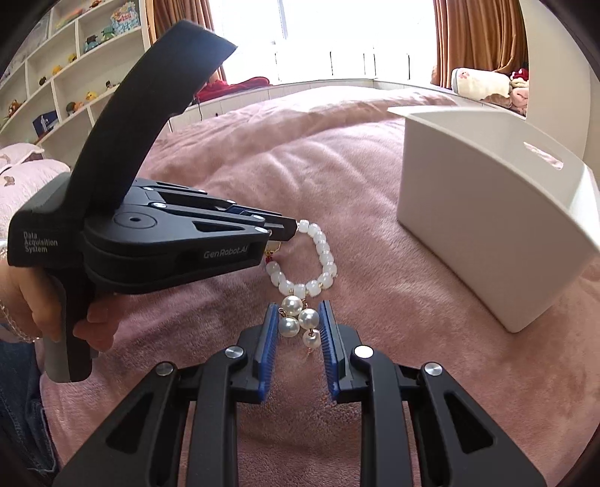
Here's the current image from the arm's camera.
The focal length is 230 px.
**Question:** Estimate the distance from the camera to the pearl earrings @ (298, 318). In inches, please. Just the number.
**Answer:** 4.7

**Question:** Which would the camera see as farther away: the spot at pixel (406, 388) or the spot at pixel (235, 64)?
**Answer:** spot at pixel (235, 64)

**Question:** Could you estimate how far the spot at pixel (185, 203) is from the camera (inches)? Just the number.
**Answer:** 5.4

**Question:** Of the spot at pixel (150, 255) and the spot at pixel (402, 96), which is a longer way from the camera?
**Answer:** spot at pixel (402, 96)

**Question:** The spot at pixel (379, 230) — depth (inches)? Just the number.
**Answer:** 7.3

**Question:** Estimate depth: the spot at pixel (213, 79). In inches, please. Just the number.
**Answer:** 51.8

